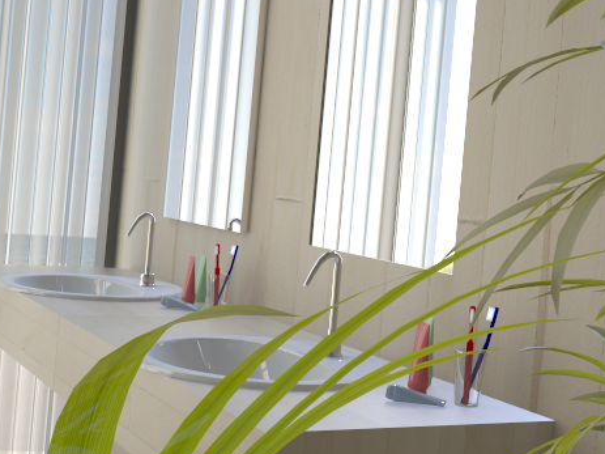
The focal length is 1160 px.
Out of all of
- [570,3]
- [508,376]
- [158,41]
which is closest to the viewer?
[570,3]

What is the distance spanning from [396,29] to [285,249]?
0.71 metres

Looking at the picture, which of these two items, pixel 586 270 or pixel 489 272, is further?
pixel 489 272

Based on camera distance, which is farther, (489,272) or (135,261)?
(135,261)

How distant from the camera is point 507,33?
6.97ft

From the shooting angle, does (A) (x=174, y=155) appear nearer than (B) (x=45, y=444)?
Yes

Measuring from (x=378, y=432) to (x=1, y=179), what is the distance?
2539 mm

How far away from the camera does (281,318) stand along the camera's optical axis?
9.71 ft

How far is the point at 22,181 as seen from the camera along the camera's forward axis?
13.2ft

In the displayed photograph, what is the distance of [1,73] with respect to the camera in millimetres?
3980

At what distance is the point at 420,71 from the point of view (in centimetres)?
241

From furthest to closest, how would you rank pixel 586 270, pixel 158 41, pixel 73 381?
pixel 158 41, pixel 73 381, pixel 586 270

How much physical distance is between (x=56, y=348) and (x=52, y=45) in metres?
1.56

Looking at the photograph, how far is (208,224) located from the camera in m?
3.40

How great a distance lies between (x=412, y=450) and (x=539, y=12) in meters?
0.81

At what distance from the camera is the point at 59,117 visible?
4046 mm

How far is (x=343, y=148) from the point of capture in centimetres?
272

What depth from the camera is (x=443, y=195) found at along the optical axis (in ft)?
7.56

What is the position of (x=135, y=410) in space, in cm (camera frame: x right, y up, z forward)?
(-31, -34, 225)

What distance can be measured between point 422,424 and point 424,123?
2.52ft

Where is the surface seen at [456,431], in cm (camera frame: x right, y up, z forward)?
(25, -33, 185)

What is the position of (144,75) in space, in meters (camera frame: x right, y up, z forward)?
(-0.54, 0.53, 4.11)

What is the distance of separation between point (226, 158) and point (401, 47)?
934mm
